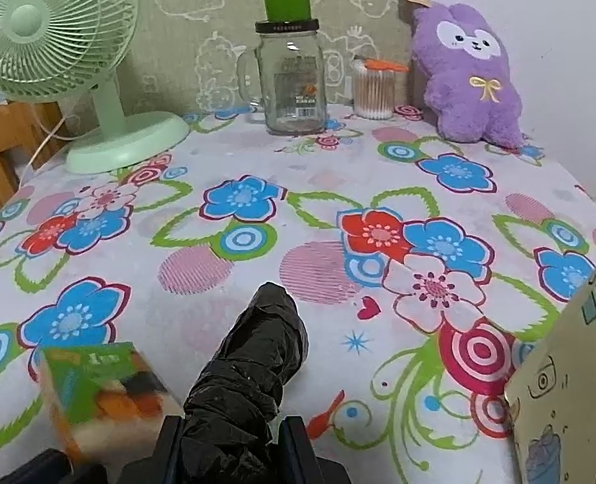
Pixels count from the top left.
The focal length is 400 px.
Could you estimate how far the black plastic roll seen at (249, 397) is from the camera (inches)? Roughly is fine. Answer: Roughly 4in.
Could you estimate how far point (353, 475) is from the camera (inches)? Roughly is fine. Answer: Roughly 6in.
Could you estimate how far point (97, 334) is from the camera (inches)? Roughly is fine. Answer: Roughly 9in.
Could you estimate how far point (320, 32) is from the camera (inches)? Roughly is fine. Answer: Roughly 21in.
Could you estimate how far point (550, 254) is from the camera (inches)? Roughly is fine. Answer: Roughly 11in.
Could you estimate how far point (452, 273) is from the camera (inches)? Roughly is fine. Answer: Roughly 10in.
